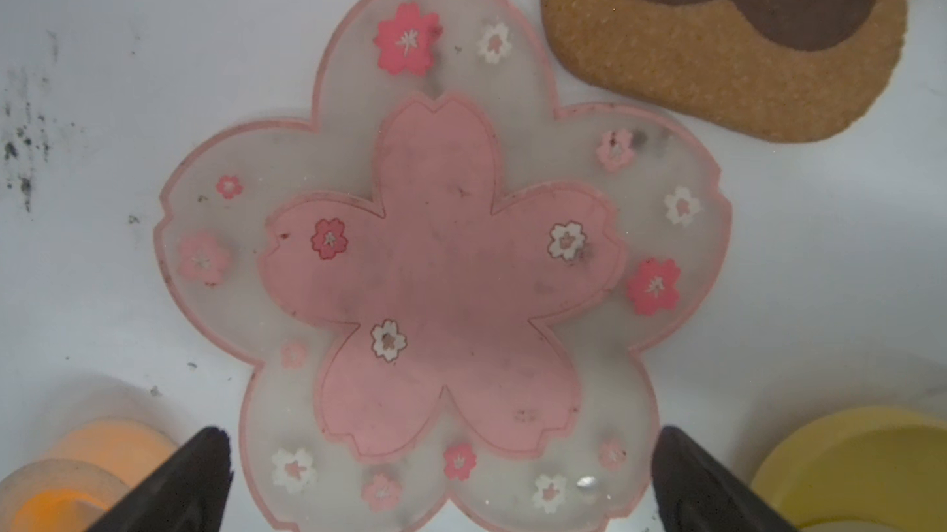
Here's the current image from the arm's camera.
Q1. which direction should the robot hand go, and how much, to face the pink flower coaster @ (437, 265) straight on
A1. 0.1 cm right, 1.8 cm up

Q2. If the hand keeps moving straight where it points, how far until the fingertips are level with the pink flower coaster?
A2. 4.3 cm

